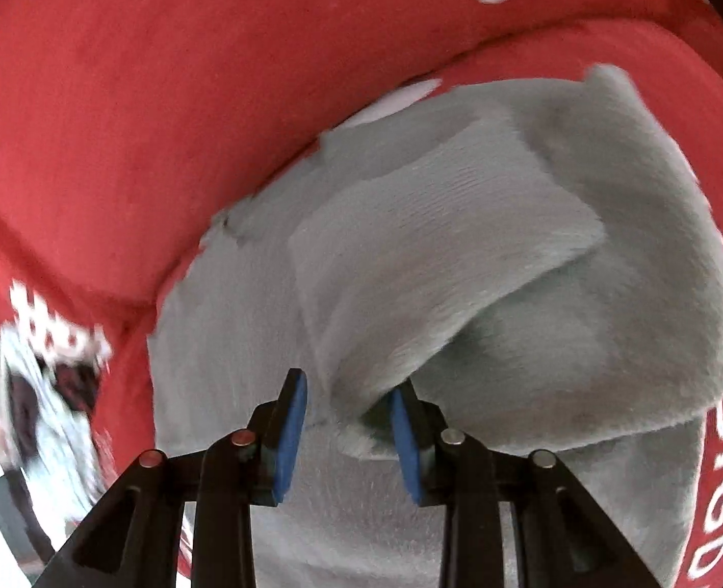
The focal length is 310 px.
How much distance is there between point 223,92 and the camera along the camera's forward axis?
15.9cm

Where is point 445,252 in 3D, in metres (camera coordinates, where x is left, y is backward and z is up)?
(-0.035, -0.127, 0.017)

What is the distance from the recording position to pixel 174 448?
24.9 cm

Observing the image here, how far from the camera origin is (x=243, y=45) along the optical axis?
5.21 inches

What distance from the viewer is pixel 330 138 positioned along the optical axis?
22.3cm

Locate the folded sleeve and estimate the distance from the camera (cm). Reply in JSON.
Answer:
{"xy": [435, 267], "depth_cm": 12.6}

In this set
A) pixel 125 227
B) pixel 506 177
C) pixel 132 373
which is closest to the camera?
pixel 506 177

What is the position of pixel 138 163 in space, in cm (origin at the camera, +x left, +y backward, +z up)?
(17.0, -18.3, 10.1)

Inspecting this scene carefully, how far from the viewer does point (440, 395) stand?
13.6 centimetres

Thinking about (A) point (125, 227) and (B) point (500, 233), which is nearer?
(B) point (500, 233)

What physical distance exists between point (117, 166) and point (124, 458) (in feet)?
1.690

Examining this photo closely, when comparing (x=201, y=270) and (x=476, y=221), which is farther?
(x=201, y=270)

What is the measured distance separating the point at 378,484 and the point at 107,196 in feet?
0.976

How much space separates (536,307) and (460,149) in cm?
8.8

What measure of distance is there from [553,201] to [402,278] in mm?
78

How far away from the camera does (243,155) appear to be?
0.222 meters

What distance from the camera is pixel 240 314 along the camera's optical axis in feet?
0.768

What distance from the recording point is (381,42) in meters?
0.156
